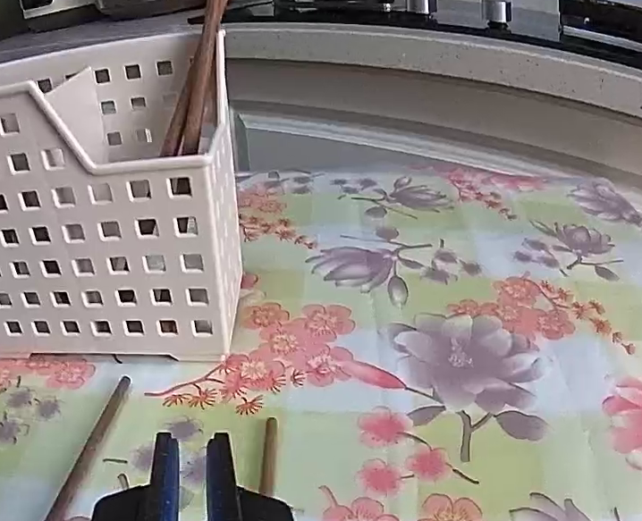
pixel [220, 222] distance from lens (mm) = 236
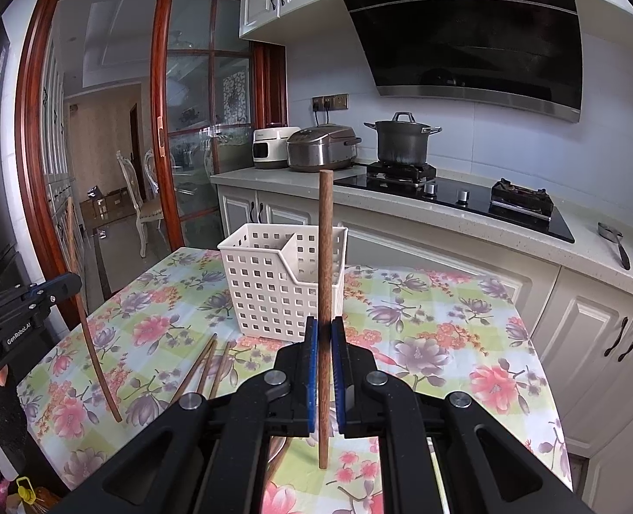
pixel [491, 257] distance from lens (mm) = 567
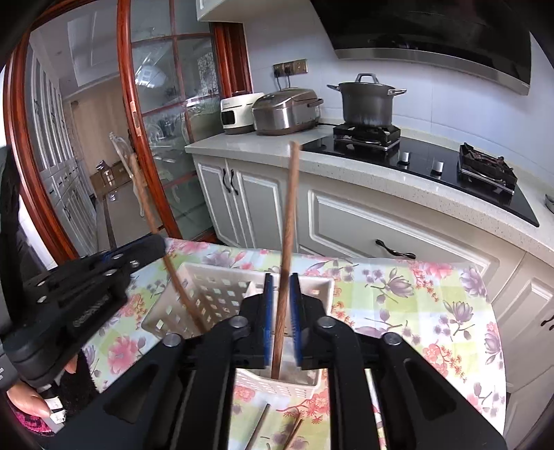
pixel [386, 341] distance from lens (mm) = 61
